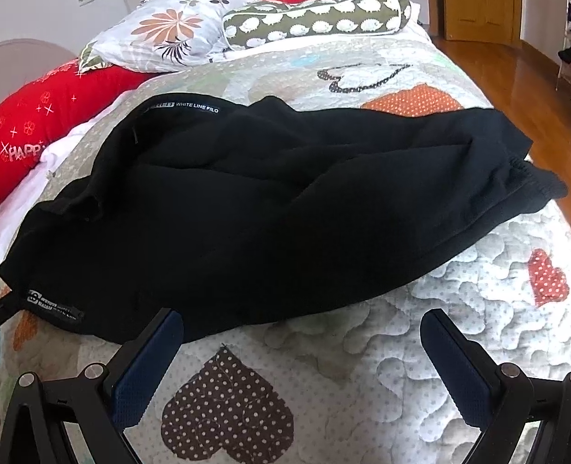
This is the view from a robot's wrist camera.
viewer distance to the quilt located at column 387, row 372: 12.4 centimeters
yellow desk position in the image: not in the image
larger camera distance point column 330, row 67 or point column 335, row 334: point column 330, row 67
